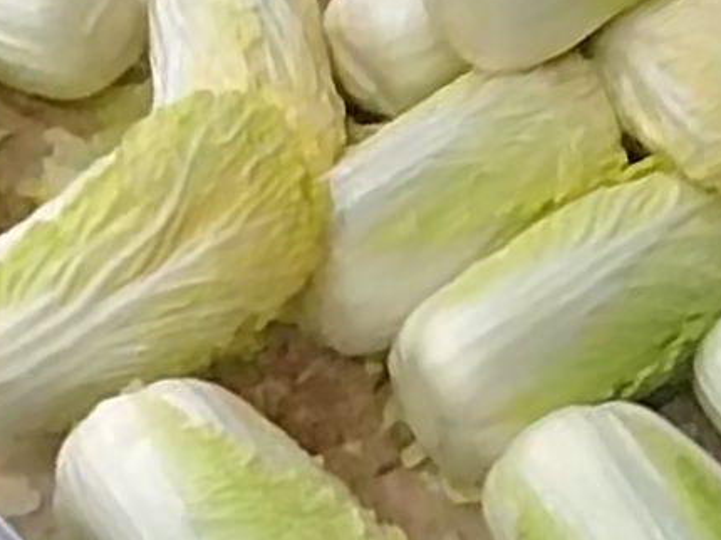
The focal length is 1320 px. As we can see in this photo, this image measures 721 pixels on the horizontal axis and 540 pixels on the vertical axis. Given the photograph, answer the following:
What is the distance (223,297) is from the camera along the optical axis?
1.802 ft

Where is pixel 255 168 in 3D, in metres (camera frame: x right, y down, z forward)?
(-0.042, -0.041, 0.538)

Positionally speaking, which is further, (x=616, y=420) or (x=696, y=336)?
(x=696, y=336)

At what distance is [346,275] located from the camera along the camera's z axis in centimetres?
58.1

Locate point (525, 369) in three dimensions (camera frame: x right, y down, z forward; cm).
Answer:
(6.7, 4.0, 53.3)

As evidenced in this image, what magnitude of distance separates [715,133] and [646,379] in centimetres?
11.2

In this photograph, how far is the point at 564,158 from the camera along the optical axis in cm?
60.1

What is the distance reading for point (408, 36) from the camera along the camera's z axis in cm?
67.9

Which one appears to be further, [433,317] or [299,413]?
[299,413]

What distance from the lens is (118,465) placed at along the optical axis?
1.654ft

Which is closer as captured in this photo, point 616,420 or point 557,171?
point 616,420

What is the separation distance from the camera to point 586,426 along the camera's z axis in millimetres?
514

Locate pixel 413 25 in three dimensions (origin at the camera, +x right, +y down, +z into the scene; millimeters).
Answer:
(27, -124, 676)

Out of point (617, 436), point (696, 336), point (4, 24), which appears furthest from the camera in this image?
point (4, 24)

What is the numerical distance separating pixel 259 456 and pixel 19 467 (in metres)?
0.151

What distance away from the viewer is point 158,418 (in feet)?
1.679

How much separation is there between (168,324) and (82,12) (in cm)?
23.3

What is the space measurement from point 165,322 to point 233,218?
53 mm

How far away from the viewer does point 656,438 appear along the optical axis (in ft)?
1.704

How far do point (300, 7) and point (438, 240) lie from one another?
0.179 meters

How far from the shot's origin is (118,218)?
0.541 m

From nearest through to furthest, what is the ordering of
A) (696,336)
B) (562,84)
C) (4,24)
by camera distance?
1. (696,336)
2. (562,84)
3. (4,24)

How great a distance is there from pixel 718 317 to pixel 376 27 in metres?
0.240
